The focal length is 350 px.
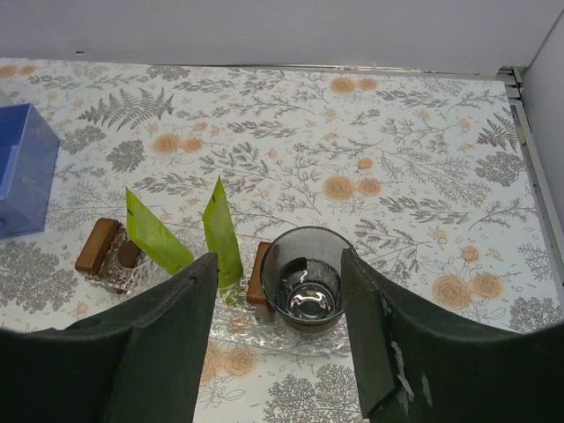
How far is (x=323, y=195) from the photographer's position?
451 millimetres

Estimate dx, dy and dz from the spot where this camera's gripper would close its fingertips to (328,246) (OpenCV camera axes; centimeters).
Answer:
(4.2, 0.8, 15.9)

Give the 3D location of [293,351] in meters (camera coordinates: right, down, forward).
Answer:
(0.012, 0.140, 0.356)

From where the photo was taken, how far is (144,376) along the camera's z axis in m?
0.071

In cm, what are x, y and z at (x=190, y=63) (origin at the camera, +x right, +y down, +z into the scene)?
(-16.9, -27.9, 63.5)

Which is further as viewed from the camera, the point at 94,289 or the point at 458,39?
the point at 458,39

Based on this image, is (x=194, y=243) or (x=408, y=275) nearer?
(x=408, y=275)

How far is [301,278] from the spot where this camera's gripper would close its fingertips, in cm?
21.7

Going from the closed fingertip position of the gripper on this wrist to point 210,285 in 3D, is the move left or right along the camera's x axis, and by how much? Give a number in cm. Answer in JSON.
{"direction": "left", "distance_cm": 2.6}

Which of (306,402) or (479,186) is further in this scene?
(479,186)

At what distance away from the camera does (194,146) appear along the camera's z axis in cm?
50.8

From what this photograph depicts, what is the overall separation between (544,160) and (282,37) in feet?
1.445

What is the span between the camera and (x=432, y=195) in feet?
1.450

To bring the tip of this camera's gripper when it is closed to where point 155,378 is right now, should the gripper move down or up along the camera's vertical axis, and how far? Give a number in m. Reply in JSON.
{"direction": "down", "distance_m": 0.017}

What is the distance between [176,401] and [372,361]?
0.055 meters

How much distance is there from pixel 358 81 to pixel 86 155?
0.436 meters

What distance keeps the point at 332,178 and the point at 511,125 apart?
0.910 feet

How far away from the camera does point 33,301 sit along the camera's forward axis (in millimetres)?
399

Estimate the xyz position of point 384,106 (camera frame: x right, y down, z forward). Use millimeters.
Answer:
(157, -167, 528)

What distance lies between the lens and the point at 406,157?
1.562 ft

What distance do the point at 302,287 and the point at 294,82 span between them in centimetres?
35.6

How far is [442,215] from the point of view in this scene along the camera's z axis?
426 millimetres

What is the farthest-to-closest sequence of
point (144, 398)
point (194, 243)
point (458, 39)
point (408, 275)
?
point (458, 39) > point (194, 243) > point (408, 275) > point (144, 398)

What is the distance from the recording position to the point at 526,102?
54.7cm

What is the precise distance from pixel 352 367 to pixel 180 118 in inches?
16.82

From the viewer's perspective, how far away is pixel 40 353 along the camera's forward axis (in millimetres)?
45

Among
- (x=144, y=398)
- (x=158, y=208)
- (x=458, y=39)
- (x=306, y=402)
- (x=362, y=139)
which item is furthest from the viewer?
(x=458, y=39)
